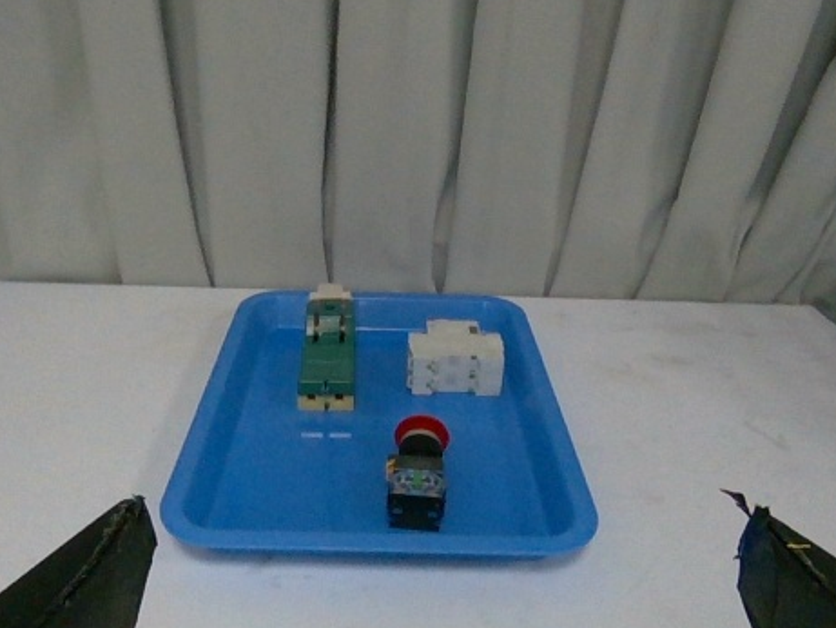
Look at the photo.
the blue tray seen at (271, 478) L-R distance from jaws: left: 76 millimeters
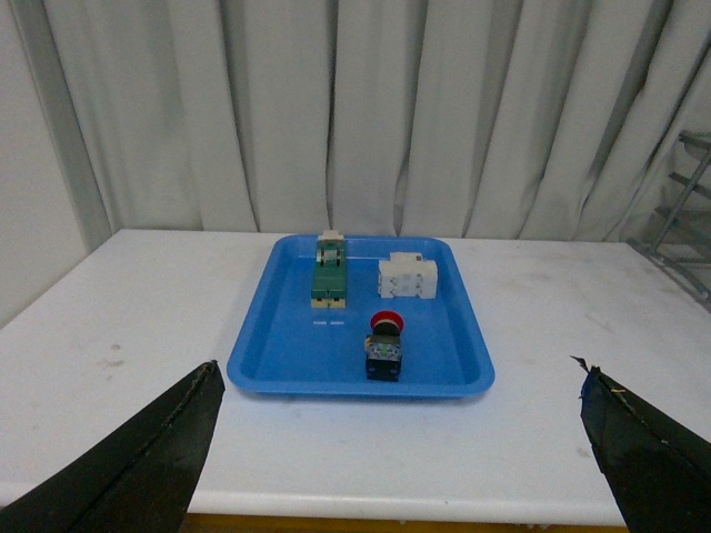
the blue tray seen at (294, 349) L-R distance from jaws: left: 76 millimeters
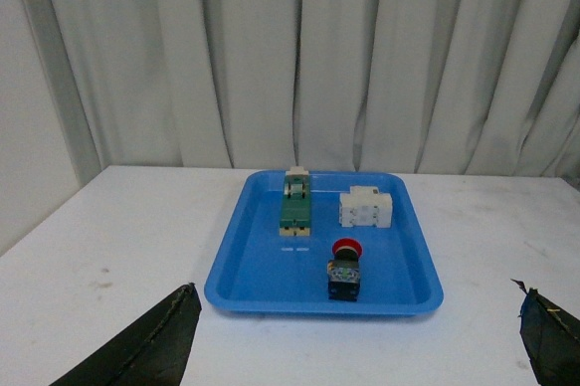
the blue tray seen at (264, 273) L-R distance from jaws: left: 76 millimeters
